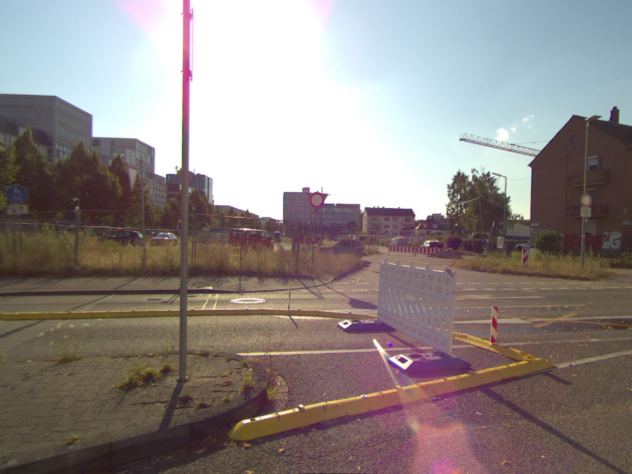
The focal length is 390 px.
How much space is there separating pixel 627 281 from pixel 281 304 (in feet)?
45.6

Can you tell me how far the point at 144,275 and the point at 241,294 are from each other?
13.6 feet

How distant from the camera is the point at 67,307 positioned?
7.09 metres

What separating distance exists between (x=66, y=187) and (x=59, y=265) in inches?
1794

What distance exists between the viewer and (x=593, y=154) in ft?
109

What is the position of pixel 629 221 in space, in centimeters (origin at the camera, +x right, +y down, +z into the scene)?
(2719, -133, 3221)

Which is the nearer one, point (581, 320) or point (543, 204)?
point (581, 320)

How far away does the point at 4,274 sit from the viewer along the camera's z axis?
38.7 ft

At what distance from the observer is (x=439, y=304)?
4.71 meters

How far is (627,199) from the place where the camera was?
32.1 m

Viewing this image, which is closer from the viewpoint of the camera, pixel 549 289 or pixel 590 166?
pixel 549 289

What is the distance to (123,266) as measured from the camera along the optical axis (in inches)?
503

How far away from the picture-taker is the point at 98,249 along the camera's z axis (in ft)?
50.5

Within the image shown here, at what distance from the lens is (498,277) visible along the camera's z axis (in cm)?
1580

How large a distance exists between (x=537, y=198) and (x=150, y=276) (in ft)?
130

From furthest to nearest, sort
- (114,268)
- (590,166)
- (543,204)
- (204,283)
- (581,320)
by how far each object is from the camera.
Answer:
(543,204) → (590,166) → (114,268) → (204,283) → (581,320)

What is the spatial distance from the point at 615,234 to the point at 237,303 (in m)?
36.0

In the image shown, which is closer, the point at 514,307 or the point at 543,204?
the point at 514,307

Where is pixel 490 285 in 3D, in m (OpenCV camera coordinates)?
(5.77, 1.54, 12.54)

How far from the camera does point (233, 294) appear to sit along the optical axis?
958cm

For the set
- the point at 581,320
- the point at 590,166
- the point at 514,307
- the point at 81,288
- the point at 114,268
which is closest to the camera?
the point at 581,320

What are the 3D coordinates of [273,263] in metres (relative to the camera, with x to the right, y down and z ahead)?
(-1.49, 0.91, 13.95)

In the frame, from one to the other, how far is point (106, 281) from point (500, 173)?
3304 centimetres
